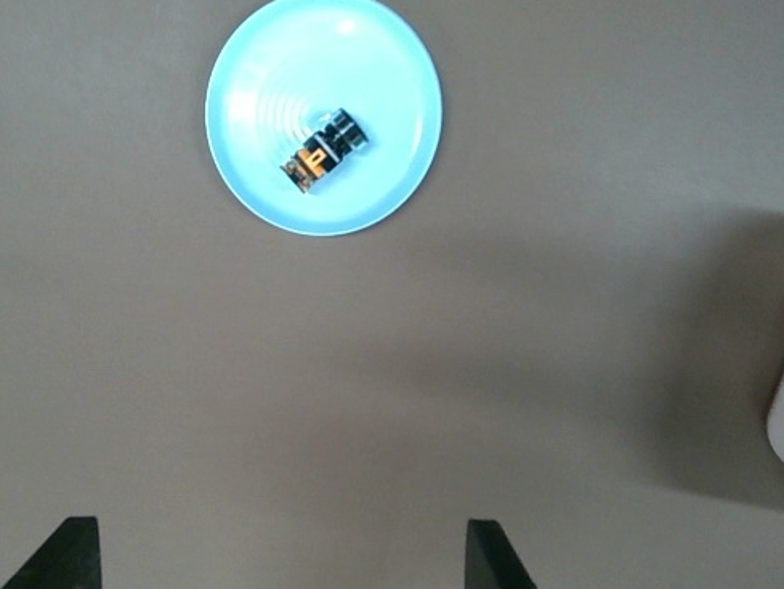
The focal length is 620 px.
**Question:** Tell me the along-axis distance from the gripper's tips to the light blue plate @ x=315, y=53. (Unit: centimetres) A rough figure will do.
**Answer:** About 35cm.

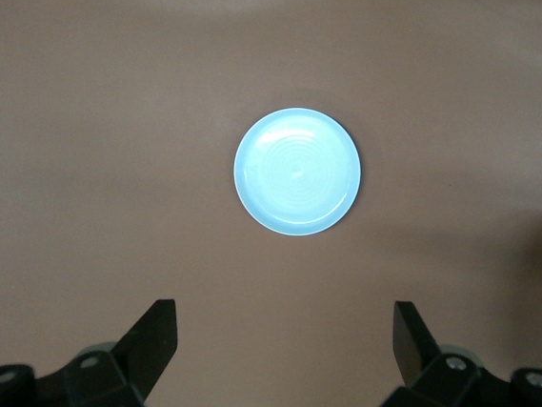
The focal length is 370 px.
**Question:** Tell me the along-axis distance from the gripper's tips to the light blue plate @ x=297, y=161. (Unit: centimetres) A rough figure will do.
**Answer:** About 39cm.

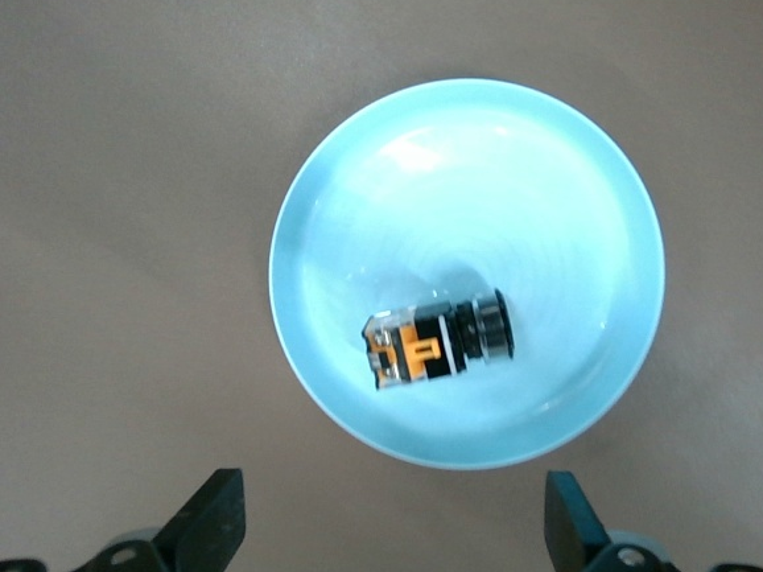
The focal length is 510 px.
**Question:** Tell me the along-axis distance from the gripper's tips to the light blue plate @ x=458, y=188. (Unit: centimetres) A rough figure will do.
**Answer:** About 9cm.

